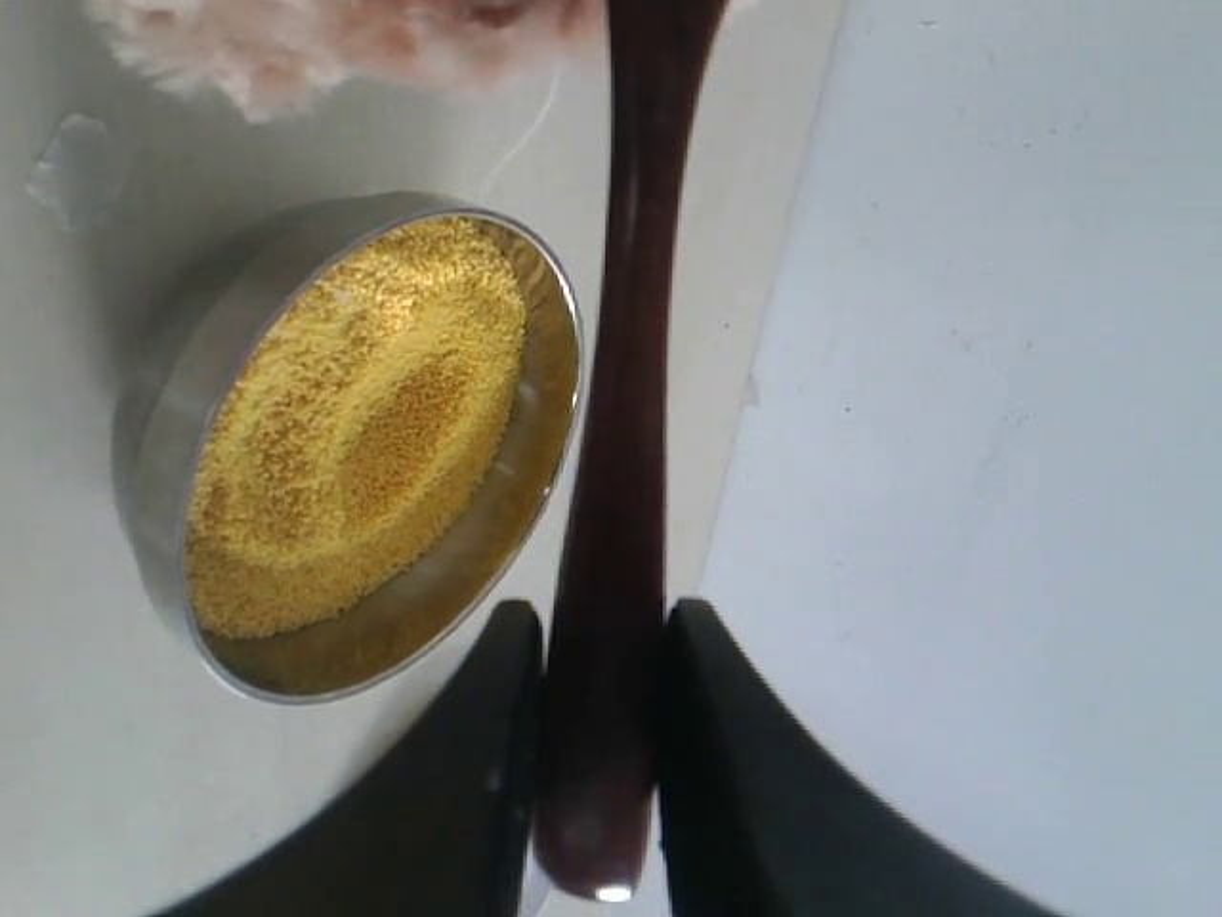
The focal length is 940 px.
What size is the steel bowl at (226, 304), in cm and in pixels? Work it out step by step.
Real size ≈ 12.6 cm
Edge pixels: (235, 687), (439, 197)
Apparent size = √((439 - 235)² + (687 - 197)²) = 531 px
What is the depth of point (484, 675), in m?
0.095
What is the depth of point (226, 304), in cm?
20.2
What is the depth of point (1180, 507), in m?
0.453
